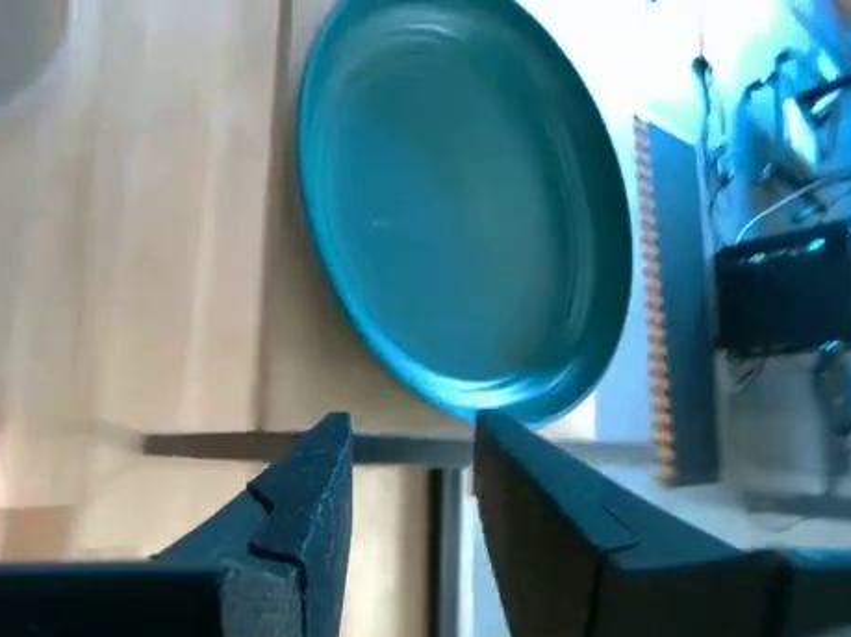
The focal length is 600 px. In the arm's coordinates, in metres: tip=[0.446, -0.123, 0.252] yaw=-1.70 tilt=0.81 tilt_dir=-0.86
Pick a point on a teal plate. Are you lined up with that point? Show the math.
Teal plate: pixel (464, 193)
Spot straight below the gripper: (103, 451)
Gap right in the image ≈ 0.118 m
Gap up in the image ≈ 0.119 m
Image right, in the arm's axes = (cos(yaw), sin(yaw)) = (cos(-1.70), sin(-1.70)) = (-0.129, -0.992)
Image up, in the arm's axes = (-sin(yaw), cos(yaw)) = (0.992, -0.129)
Move = gap right × image right + gap up × image up = 0.118 × (-0.129, -0.992) + 0.119 × (0.992, -0.129) = (0.103, -0.132) m
Goal = tip + move = (0.446, -0.123) + (0.103, -0.132) = (0.549, -0.255) m
Distance to move = √(0.103² + (-0.132)²) = 0.167 m
Lined up (within 0.02 m)? 0.167 ≥ 0.02, so no
